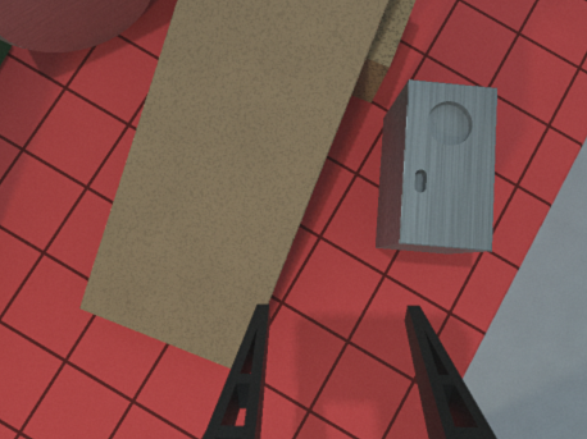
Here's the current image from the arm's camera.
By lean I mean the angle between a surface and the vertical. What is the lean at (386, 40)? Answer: 90 deg
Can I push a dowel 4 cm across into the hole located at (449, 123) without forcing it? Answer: nope
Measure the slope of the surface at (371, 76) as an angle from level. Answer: 90 deg
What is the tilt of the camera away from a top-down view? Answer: 6 deg
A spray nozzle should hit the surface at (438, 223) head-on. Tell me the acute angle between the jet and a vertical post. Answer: 0 deg
